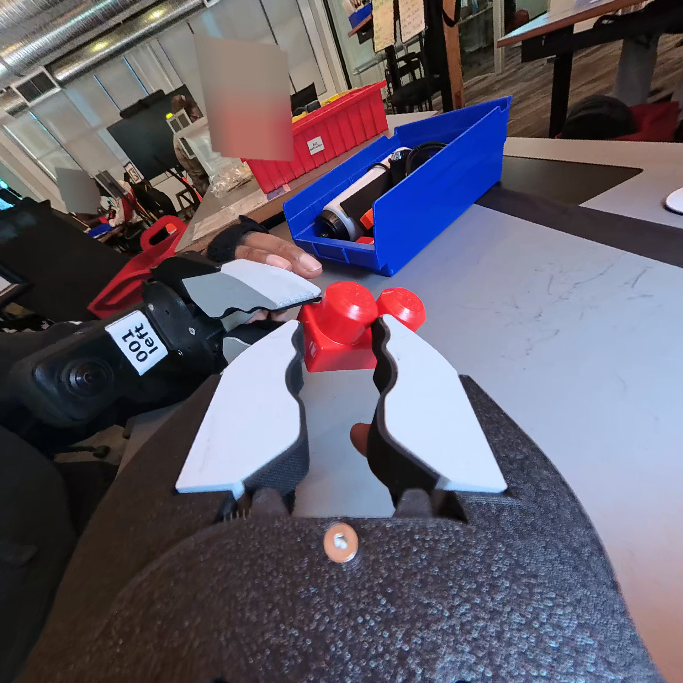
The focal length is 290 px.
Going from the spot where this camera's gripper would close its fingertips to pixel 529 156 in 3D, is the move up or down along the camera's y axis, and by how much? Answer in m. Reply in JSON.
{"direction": "up", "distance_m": 0.295}

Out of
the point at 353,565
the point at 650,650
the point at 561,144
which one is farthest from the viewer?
the point at 561,144

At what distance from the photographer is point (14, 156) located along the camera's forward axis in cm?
461.9

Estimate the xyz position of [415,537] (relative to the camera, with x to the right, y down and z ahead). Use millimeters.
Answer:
(13, 34, 50)

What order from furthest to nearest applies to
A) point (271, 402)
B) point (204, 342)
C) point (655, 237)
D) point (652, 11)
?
point (652, 11), point (655, 237), point (204, 342), point (271, 402)

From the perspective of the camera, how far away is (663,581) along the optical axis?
0.13 meters

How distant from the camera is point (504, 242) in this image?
0.34 meters

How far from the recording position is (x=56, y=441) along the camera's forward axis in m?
0.34

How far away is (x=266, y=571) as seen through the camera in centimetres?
4.6

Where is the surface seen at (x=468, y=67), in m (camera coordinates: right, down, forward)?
(2.137, -4.600, 4.816)

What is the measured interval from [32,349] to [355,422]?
1.231 ft

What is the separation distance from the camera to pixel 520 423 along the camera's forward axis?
0.20 meters

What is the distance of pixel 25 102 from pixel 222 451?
754.2 cm

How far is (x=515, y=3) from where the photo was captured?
391.2 centimetres

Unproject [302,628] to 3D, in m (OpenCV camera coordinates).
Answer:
(-0.006, 0.041, 0.041)

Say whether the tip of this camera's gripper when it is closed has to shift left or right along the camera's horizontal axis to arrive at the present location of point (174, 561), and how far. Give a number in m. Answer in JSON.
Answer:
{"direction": "left", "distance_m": 0.027}

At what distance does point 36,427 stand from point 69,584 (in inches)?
16.18

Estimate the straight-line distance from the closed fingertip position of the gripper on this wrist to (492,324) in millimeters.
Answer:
184

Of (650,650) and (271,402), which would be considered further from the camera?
(650,650)

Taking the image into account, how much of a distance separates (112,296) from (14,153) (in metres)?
6.77

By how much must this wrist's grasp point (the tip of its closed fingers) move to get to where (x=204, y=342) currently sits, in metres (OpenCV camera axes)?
(-0.094, 0.009, 0.054)

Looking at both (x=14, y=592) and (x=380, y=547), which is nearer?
(x=380, y=547)

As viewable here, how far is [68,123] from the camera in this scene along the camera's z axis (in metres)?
4.83

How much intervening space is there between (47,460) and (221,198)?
1.04 m

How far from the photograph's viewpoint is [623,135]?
128.9 cm

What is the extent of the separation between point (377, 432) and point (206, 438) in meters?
0.04
